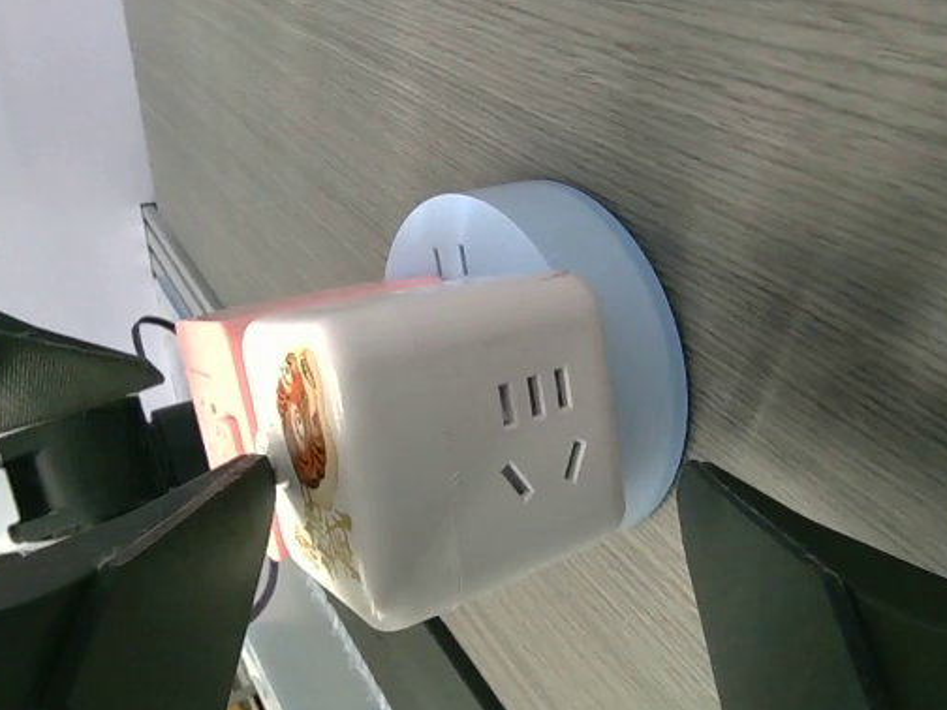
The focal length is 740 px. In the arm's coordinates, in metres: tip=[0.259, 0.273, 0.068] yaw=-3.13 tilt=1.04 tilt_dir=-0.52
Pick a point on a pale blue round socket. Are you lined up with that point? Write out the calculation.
Pale blue round socket: pixel (530, 226)
Where the gripper would land, going straight down: (613, 422)
Gap right in the picture ≈ -0.024 m
Gap up in the picture ≈ 0.041 m
Picture right, in the arm's axes = (cos(yaw), sin(yaw)) = (cos(-3.13), sin(-3.13)) = (-1.000, -0.012)
Picture up, in the arm's axes = (-sin(yaw), cos(yaw)) = (0.012, -1.000)
Move = gap right · picture right + gap up · picture up = -0.024 · (-1.000, -0.012) + 0.041 · (0.012, -1.000) = (0.024, -0.041) m
Target = tip + move = (0.259, 0.273) + (0.024, -0.041) = (0.283, 0.232) m
Distance to move = √(0.024² + (-0.041)²) = 0.048 m
Lined up (within 0.02 m)? 0.048 ≥ 0.02, so no
